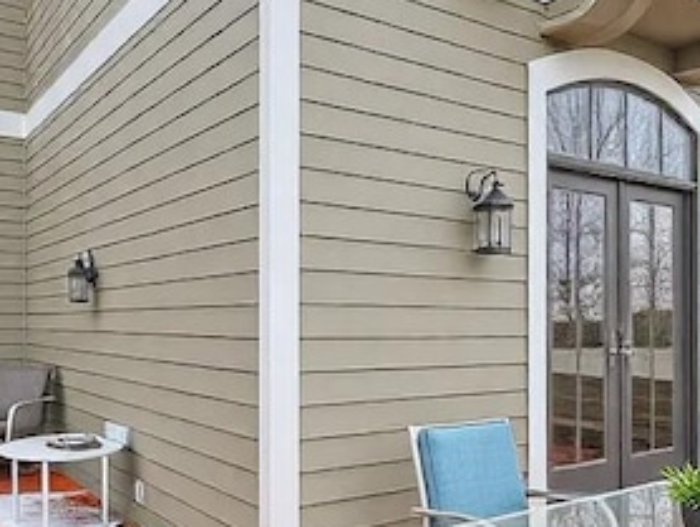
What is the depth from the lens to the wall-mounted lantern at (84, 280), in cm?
532.8
